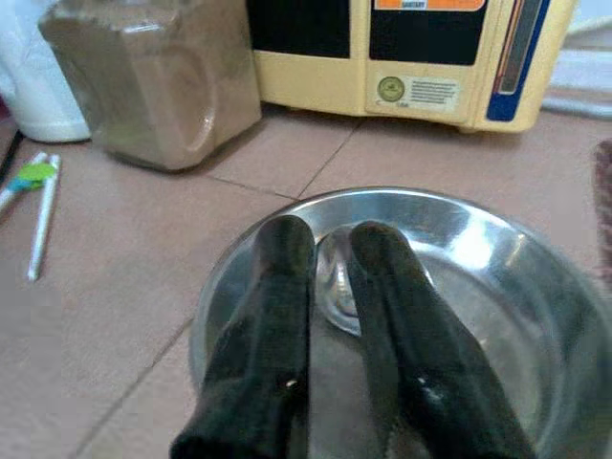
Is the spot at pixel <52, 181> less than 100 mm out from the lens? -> nope
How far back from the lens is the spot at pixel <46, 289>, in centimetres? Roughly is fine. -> about 22 cm
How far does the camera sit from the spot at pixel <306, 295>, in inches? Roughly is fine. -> about 3 in
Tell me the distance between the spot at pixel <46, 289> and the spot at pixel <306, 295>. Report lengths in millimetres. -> about 204 mm
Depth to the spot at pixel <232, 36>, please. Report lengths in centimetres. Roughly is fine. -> about 27 cm
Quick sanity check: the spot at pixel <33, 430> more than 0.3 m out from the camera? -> nope
